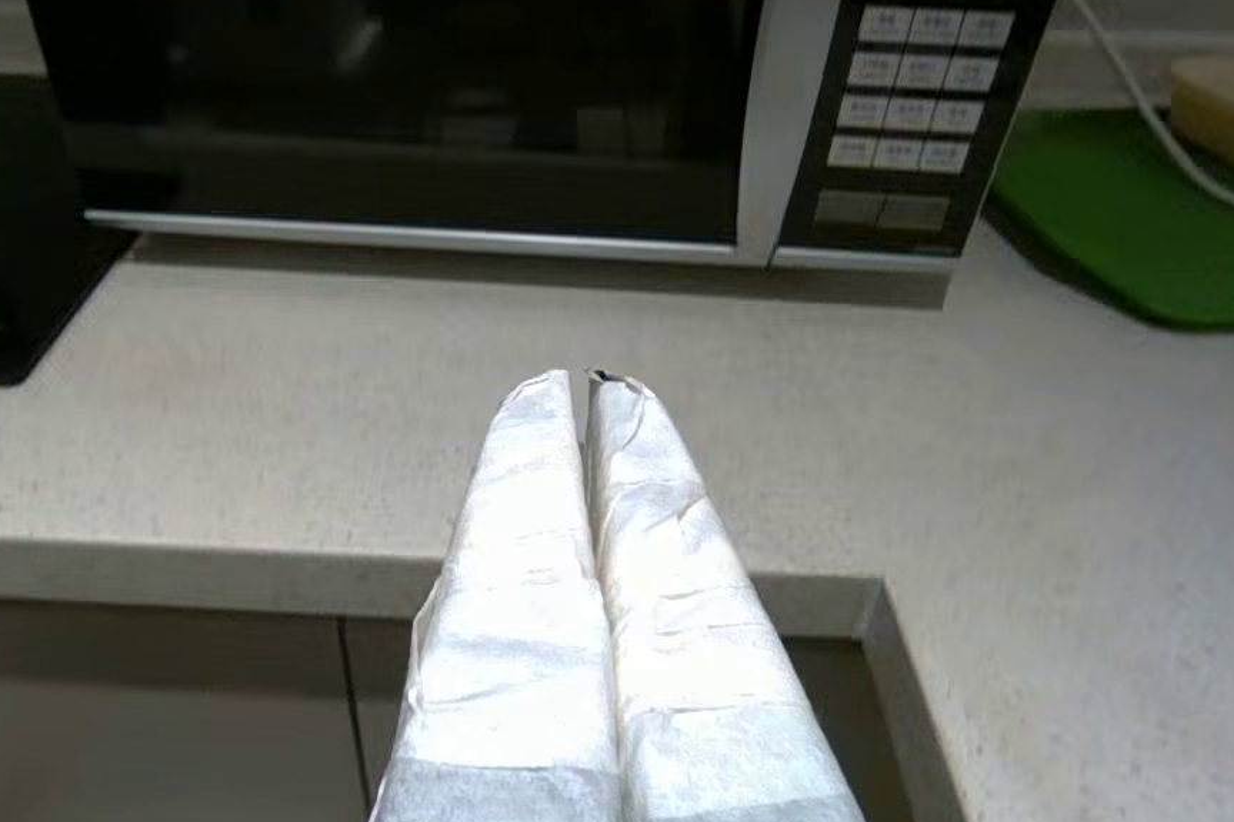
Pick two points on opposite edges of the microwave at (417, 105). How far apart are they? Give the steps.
Physical size ≈ 48.1 cm
Edge pixels: (59, 105), (1016, 105)
Apparent size = 1016 − 59 = 957 px
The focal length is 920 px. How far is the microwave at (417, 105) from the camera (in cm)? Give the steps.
Distance = focal length × physical size ÷ apparent size = 920 × 48.1 ÷ 957 = 46.2 cm
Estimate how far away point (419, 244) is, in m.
0.511
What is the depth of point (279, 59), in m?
0.459
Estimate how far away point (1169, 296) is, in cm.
50.0
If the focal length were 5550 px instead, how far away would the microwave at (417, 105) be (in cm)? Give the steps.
Distance = focal length × physical size ÷ apparent size = 5550 × 48.1 ÷ 957 = 278.9 cm
